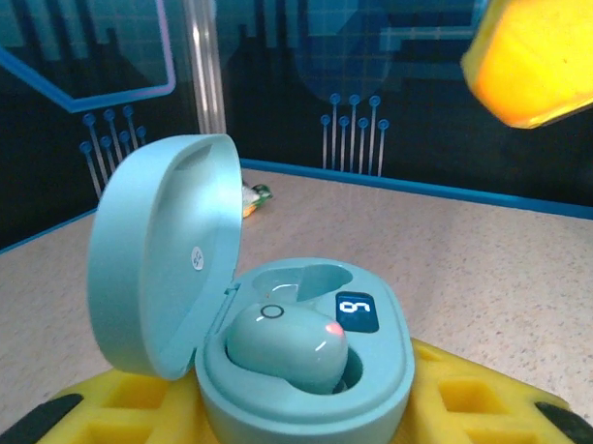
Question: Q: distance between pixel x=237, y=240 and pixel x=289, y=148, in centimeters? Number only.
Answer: 68.1

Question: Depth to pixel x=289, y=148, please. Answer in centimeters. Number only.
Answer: 76.4

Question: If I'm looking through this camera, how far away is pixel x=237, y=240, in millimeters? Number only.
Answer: 101

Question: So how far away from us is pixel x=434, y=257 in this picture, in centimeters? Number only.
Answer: 43.0

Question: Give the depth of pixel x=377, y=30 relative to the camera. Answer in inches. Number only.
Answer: 23.6

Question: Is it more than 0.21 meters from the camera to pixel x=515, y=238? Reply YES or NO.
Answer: YES

